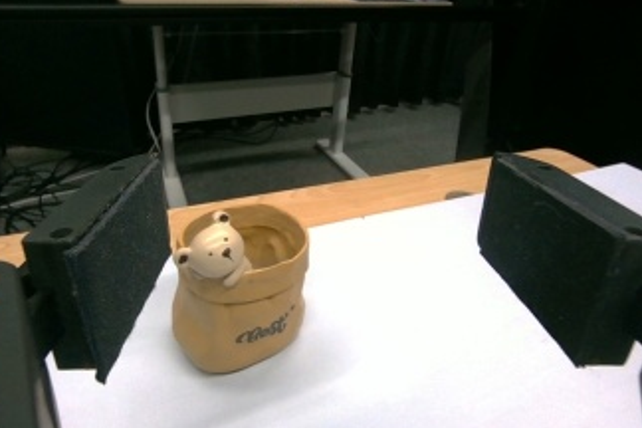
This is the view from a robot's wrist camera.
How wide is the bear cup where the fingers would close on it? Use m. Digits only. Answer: 0.072
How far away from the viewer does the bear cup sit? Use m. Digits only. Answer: 0.227
